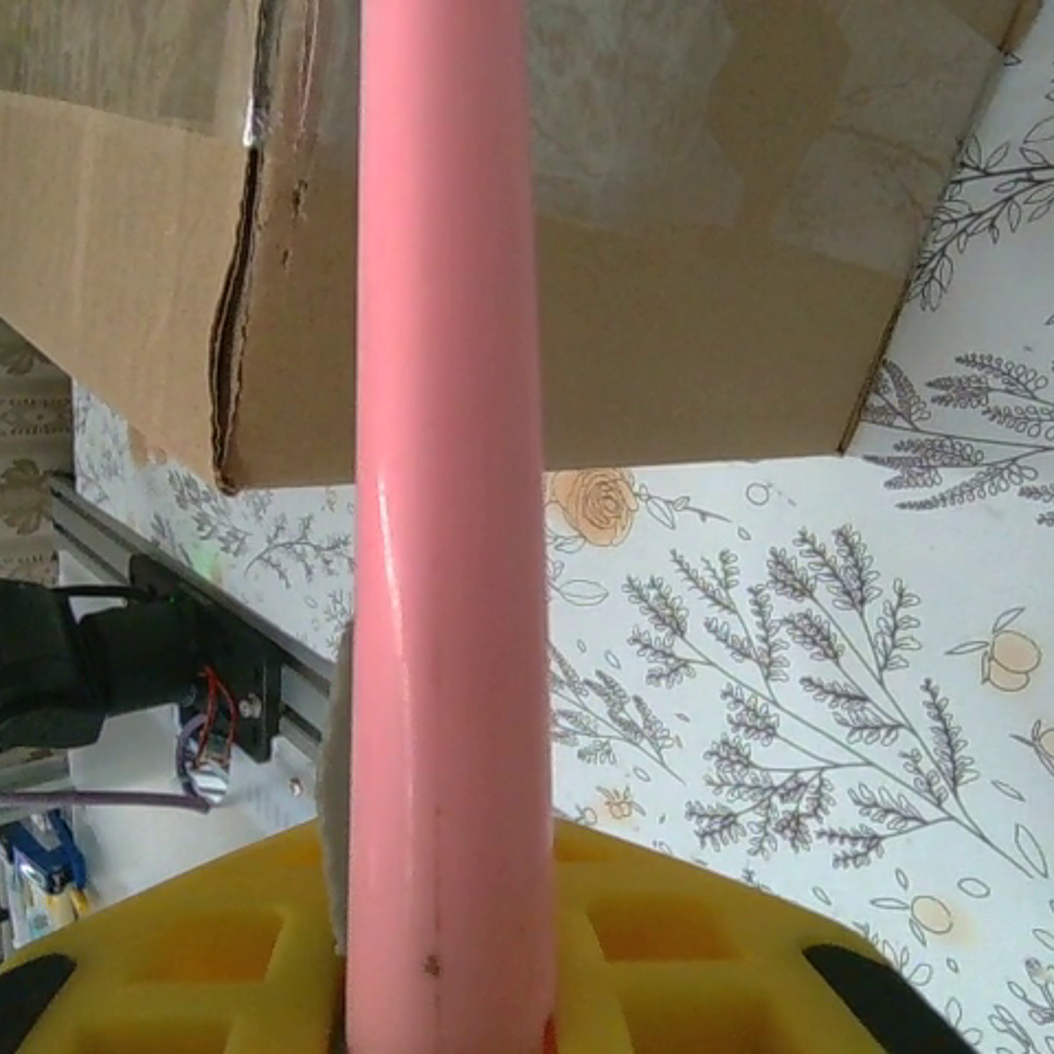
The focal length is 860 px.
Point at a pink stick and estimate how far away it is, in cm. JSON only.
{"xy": [451, 971], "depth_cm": 5.1}
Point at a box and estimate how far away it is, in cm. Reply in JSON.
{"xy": [128, 170], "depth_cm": 12.1}
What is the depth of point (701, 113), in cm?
13.7
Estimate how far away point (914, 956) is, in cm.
21.0
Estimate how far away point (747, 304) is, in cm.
16.4
